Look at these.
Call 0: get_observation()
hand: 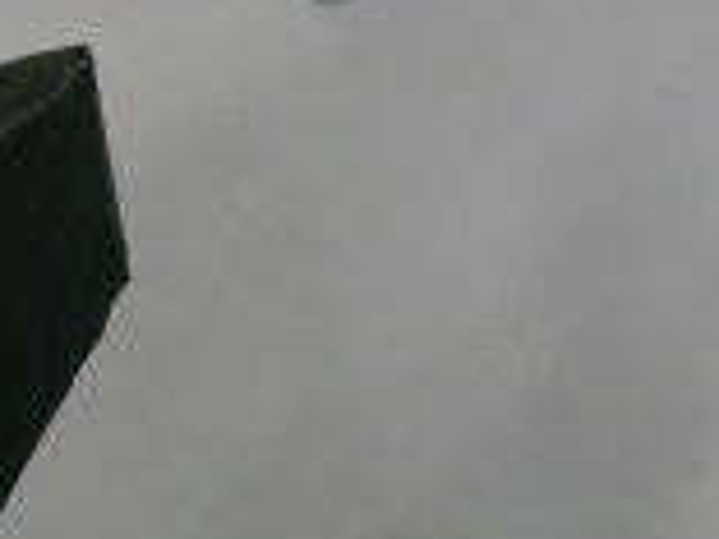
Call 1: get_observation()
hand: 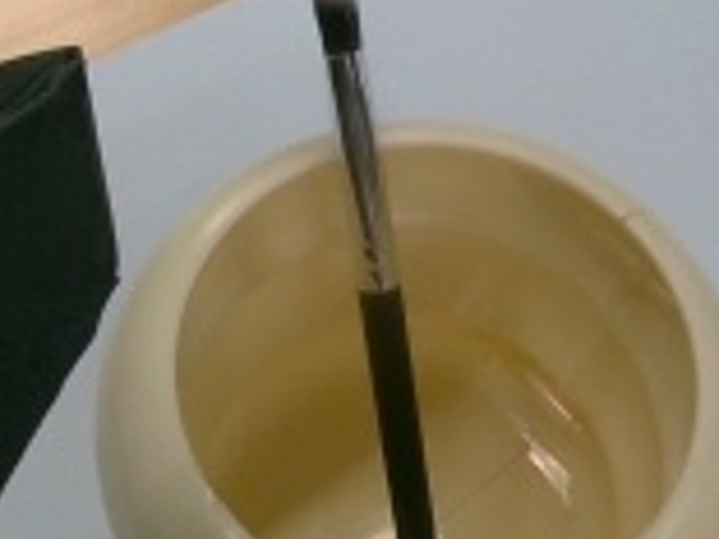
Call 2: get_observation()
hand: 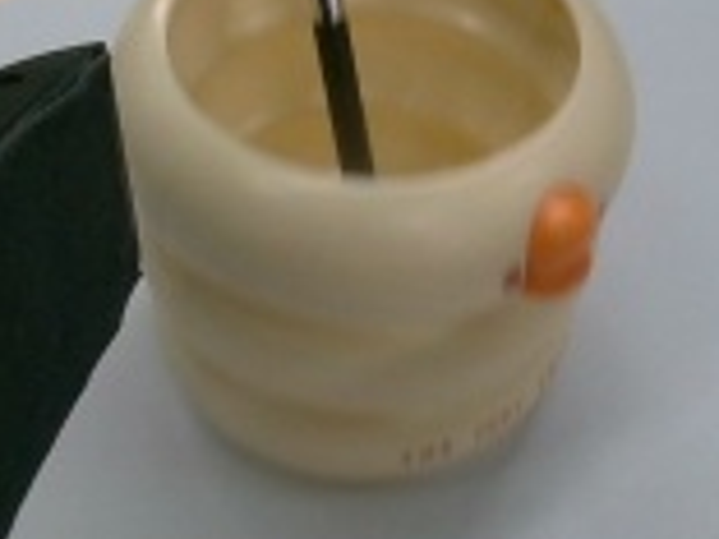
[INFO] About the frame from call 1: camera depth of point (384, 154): 18 cm
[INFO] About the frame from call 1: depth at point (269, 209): 17 cm
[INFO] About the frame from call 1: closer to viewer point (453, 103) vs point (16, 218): Point (16, 218)
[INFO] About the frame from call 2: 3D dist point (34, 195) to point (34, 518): 17 cm
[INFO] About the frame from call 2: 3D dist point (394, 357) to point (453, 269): 3 cm
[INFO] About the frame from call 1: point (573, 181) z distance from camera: 17 cm
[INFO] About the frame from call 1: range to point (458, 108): 31 cm
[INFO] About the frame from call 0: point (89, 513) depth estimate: 18 cm
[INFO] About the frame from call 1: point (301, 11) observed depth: 33 cm
